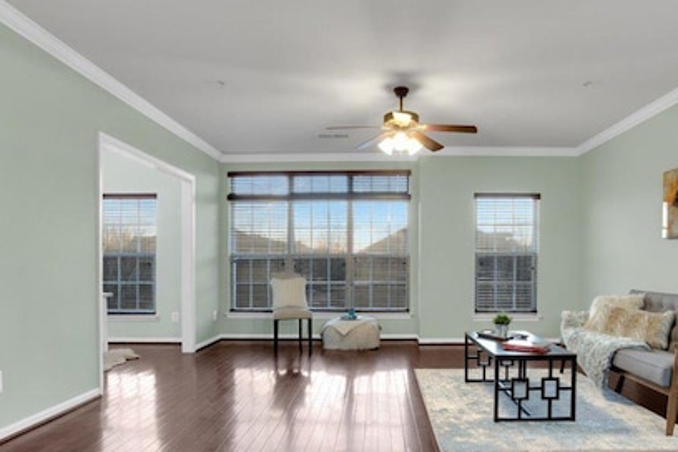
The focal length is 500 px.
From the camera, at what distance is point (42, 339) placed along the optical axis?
3.71 meters

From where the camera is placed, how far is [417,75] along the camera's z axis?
4.33 meters

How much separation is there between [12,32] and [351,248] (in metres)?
4.71

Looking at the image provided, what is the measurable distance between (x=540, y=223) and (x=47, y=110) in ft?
19.1

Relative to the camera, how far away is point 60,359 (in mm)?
3916

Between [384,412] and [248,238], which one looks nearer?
[384,412]

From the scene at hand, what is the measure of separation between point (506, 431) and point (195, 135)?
5075mm

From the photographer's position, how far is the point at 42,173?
3833 millimetres

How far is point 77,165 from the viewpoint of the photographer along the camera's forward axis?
424 centimetres

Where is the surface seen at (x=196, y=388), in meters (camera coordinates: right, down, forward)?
(-1.30, 1.51, 4.64)

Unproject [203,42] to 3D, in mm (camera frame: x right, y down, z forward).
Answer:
(-963, -1314, 3878)

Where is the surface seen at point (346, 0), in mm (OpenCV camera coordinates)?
(62, -1355, 3190)

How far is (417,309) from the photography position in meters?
7.09

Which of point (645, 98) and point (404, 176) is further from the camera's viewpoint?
point (404, 176)

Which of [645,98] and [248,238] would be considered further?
[248,238]

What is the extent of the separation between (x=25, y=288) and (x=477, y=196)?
5.37 metres

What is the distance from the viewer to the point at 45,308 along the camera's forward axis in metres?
3.77

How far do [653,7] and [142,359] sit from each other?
6027 millimetres

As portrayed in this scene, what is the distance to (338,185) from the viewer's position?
7438 mm

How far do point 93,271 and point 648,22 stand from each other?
4.62 metres

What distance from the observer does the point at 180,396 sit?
172 inches

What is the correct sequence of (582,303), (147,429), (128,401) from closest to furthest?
(147,429), (128,401), (582,303)

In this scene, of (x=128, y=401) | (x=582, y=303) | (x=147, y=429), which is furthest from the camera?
(x=582, y=303)
